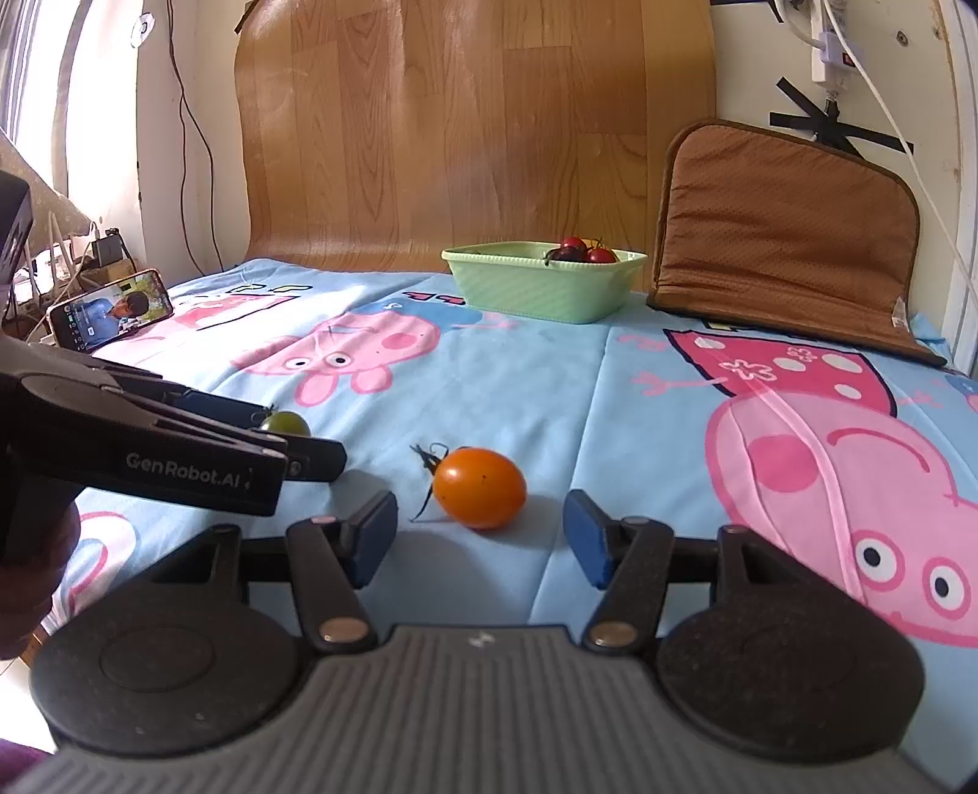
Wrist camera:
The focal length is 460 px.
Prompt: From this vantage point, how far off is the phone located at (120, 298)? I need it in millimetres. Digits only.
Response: 406

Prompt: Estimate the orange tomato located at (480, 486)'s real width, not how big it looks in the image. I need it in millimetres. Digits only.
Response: 34

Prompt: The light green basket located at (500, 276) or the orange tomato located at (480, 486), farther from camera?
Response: light green basket

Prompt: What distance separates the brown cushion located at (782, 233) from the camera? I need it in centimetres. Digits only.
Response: 44.5

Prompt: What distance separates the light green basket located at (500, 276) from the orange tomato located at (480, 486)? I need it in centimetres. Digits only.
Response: 26.7

